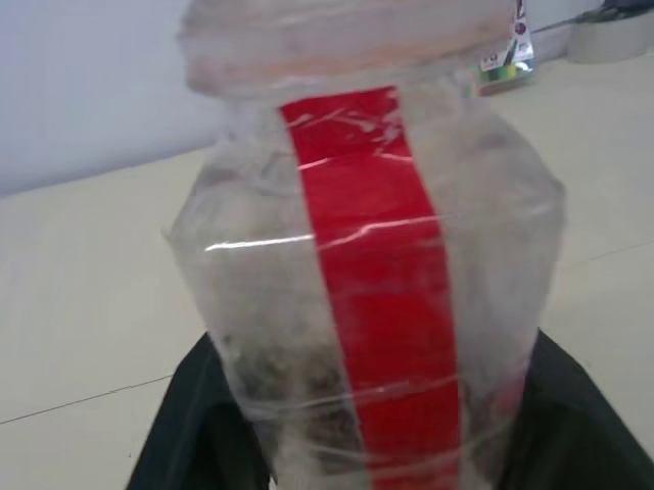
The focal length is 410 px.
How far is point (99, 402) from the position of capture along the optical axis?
0.205 m

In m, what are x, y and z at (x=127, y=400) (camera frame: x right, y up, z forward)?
(-0.100, -0.077, 0.202)

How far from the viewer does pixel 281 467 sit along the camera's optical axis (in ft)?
0.223

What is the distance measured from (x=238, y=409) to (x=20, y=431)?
0.675ft

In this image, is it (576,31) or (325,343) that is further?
(576,31)

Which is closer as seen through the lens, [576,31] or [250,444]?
[250,444]

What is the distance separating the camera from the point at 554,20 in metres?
0.502

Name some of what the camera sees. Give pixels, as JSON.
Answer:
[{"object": "red label strip", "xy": [373, 276]}]

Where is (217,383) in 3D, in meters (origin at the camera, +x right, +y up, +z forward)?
(-0.017, -0.021, 0.064)

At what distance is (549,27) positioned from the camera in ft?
1.641

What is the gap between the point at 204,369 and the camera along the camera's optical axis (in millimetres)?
67

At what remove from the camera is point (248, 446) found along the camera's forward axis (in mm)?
66

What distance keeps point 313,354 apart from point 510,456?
0.038 m

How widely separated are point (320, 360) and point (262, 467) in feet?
0.068

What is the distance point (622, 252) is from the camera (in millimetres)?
207

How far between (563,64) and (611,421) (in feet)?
1.813

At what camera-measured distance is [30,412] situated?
20.8 centimetres
